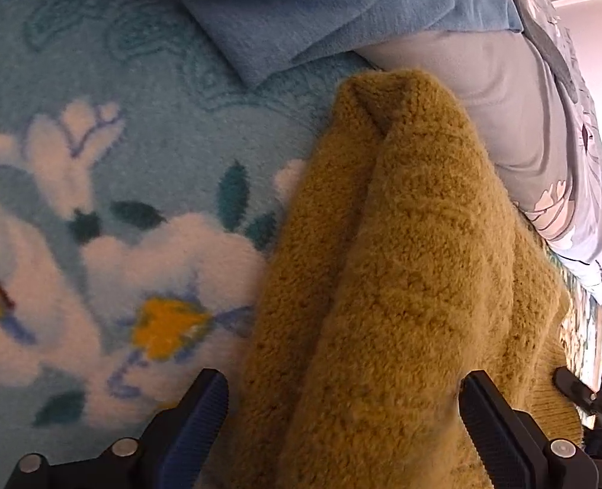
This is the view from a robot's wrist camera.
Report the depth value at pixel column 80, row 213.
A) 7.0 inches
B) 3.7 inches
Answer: B
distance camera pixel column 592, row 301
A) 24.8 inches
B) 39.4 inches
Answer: A
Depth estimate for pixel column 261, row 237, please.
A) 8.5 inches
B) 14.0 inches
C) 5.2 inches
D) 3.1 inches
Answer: C
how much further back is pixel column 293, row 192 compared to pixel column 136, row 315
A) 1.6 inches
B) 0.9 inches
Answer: A
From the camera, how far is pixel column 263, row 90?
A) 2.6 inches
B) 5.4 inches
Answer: B
